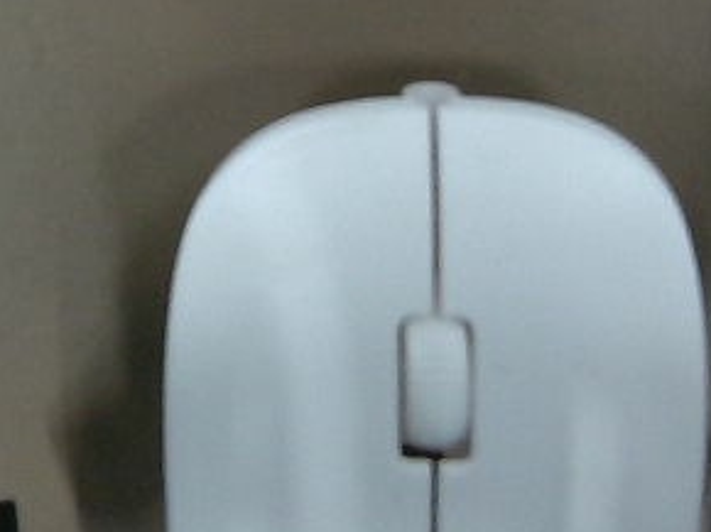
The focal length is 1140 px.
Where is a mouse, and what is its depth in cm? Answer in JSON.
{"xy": [435, 391], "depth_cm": 11.6}
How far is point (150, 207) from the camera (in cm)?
13.5
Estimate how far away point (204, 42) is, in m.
0.127
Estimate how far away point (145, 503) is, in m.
0.151
